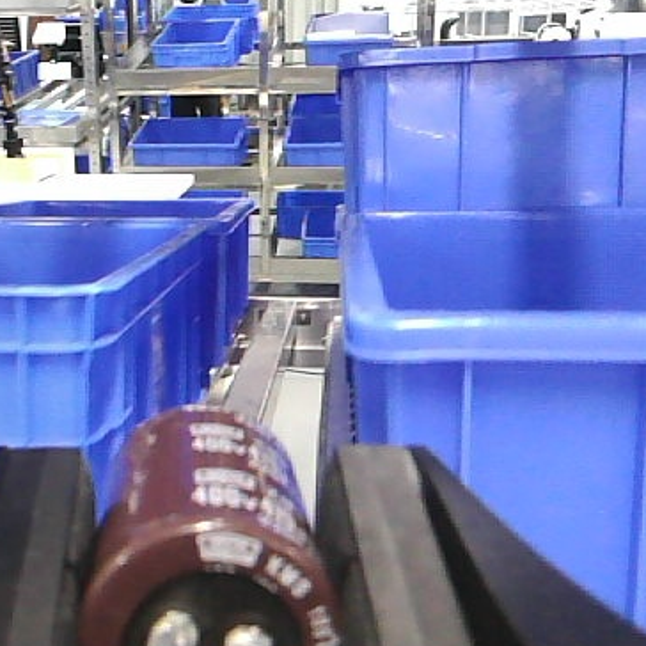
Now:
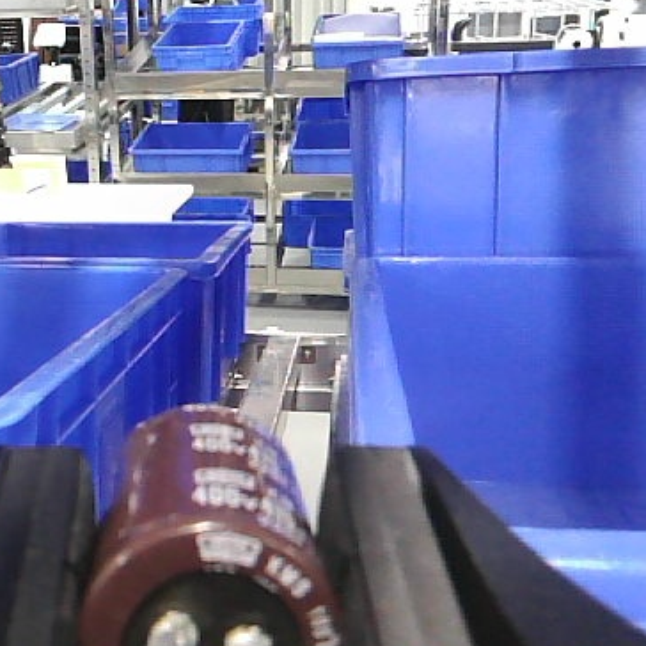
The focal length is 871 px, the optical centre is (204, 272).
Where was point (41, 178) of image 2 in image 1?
[51, 168]
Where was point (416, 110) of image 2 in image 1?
[396, 93]
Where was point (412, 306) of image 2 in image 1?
[393, 252]
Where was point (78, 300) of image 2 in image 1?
[117, 252]
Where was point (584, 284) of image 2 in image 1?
[532, 233]
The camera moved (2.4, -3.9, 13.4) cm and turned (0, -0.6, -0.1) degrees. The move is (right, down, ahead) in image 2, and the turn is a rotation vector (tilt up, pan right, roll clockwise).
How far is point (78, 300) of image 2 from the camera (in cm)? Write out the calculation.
Match in image 1: (117, 252)
Lens distortion: small
Corrected for the turn = (117, 252) rotated by (0, 0.6, 0.1) degrees = (126, 252)
Parallax in x = 126 − 78 = 48 px
Pixels from centre = 126 − 204 = -78 px
Depth = (focal length × move right − pixels from centre × move ahead) / parallax = (871 × 2.4 − (-78) × 13.4) / 48 = (2090.4 − (-1045.2)) / 48 = 3135.6 / 48 = 65.3 cm
